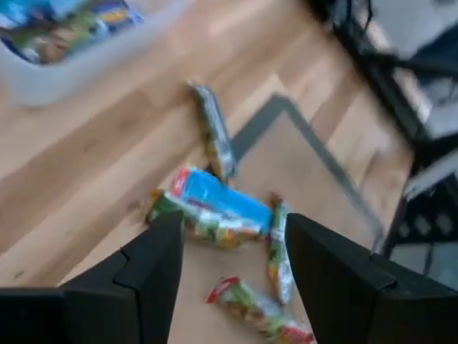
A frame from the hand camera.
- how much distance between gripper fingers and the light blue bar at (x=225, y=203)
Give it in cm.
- 20.8cm
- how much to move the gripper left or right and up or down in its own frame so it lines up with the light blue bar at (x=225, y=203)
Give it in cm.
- 0.2cm to the right / 8.0cm down
